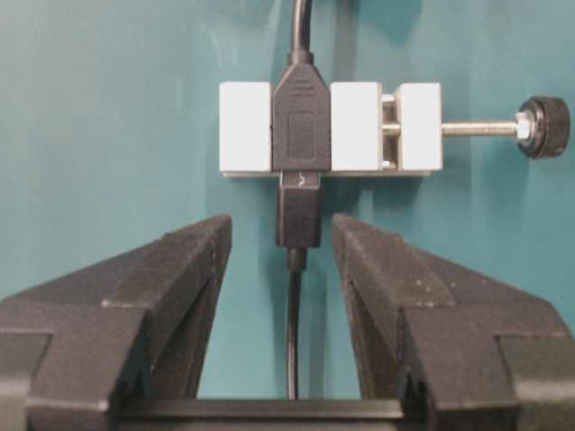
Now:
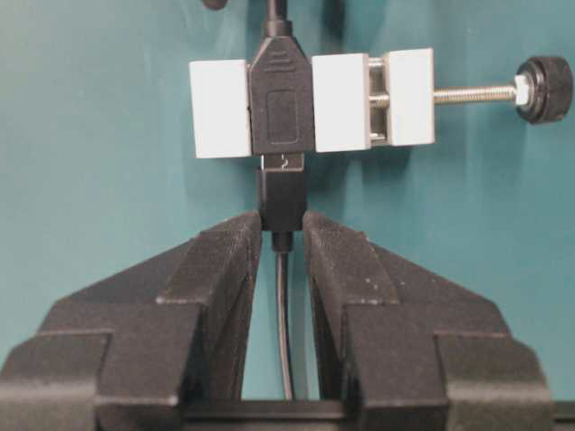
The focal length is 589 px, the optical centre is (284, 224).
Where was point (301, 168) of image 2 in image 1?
[318, 187]
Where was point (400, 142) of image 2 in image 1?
[410, 167]
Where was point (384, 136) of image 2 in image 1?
[395, 164]
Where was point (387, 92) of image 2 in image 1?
[398, 122]
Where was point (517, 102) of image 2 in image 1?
[518, 137]
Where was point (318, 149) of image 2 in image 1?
[333, 168]
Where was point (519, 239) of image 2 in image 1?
[522, 269]
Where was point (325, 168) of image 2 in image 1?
[338, 195]
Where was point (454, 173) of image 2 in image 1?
[459, 203]
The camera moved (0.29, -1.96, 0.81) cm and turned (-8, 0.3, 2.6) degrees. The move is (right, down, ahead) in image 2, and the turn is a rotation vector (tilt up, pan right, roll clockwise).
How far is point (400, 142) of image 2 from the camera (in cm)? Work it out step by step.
Match in image 1: (410, 167)
Lens distortion: small
Corrected for the turn = (410, 167) rotated by (8, -0.3, -2.6) degrees = (405, 77)
Parallax in y = 77 - 142 = -65 px
Pixels from centre = 77 - 224 = -147 px
Depth = (focal length * move down - pixels from centre * move ahead) / parallax = (589 * (-1.96) - (-147) * 0.81) / (-65) = (-1154.44 - (-119.07)) / (-65) = -1035.37 / (-65) = 15.9 cm
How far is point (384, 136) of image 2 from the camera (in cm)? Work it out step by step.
Match in image 1: (395, 164)
Lens distortion: small
Corrected for the turn = (395, 164) rotated by (8, -0.3, -2.6) degrees = (390, 74)
Parallax in y = 74 - 136 = -62 px
Pixels from centre = 74 - 224 = -150 px
Depth = (focal length * move down - pixels from centre * move ahead) / parallax = (589 * (-1.96) - (-150) * 0.81) / (-62) = (-1154.44 - (-121.5)) / (-62) = -1032.94 / (-62) = 16.7 cm
